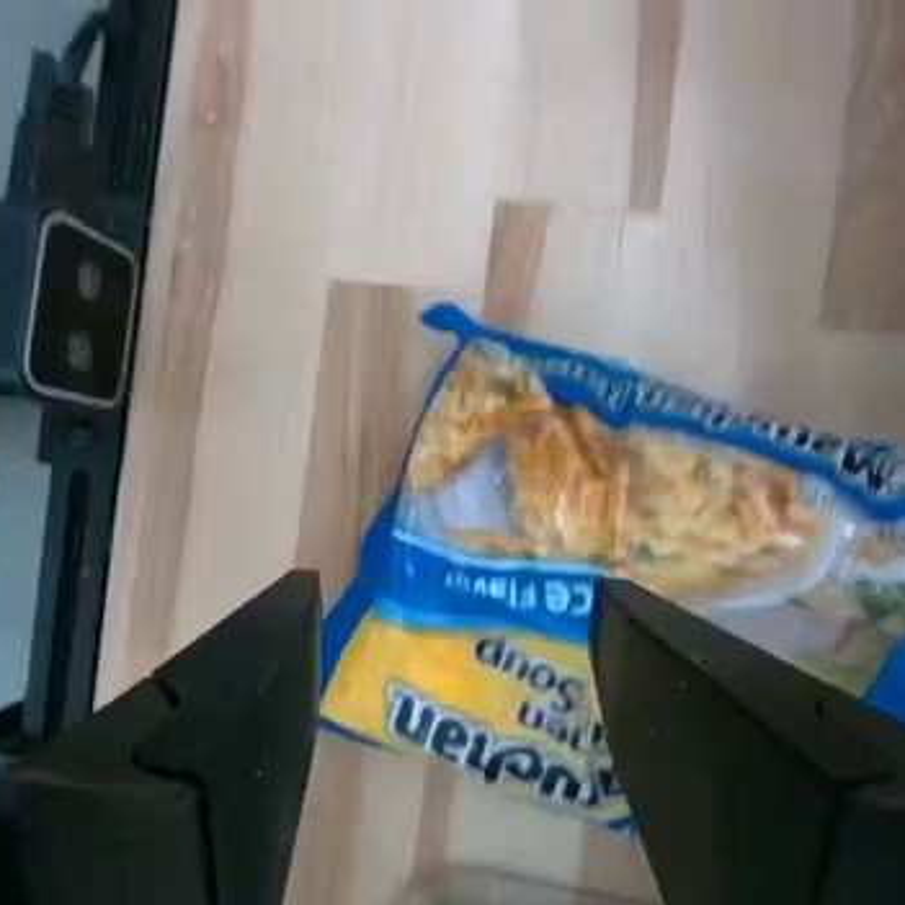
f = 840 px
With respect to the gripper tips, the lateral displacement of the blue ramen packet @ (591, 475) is 4 centimetres to the right.
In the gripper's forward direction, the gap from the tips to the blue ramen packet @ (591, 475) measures 8 centimetres.
